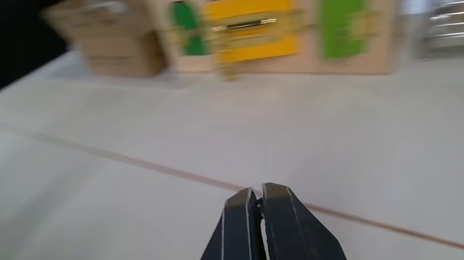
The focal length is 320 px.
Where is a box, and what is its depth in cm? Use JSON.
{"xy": [341, 28], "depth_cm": 32.0}
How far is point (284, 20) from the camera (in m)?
0.334
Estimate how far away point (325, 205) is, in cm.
22.2
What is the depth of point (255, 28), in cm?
35.1
